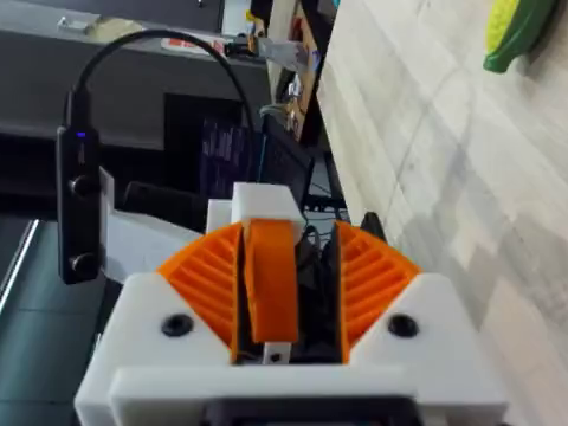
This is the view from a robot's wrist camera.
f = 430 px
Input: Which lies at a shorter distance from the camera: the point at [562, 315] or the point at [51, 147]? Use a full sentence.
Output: The nearer to the camera, of the point at [562, 315] and the point at [51, 147], is the point at [562, 315].
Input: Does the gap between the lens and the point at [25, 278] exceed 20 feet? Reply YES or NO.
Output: NO
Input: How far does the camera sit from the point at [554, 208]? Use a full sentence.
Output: In this image, the depth of the point at [554, 208] is roughly 0.8 feet.
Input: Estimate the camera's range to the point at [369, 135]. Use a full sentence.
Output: Relative to the camera, the point at [369, 135] sits at a depth of 1.8 feet.
